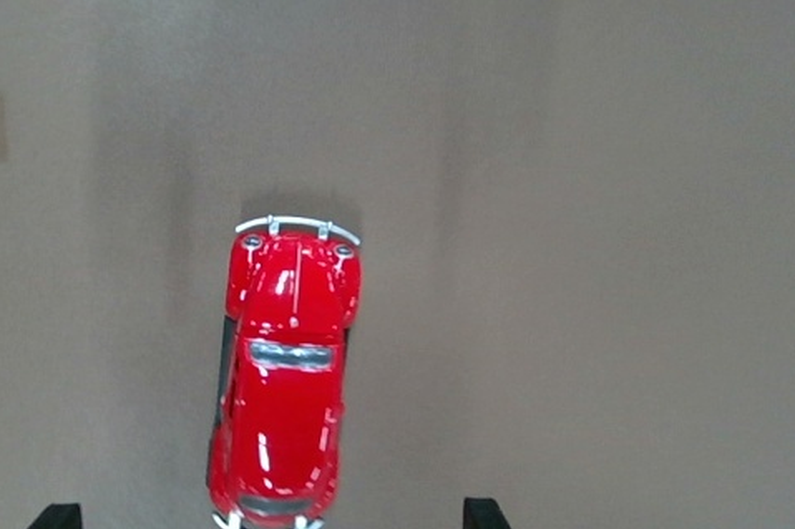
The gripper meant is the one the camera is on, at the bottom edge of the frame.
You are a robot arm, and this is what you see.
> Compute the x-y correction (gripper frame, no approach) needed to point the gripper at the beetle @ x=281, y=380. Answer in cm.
Move 0.1 centimetres to the left and 2.3 centimetres up.
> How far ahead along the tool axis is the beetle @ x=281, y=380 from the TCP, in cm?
Close to 4.4 centimetres.
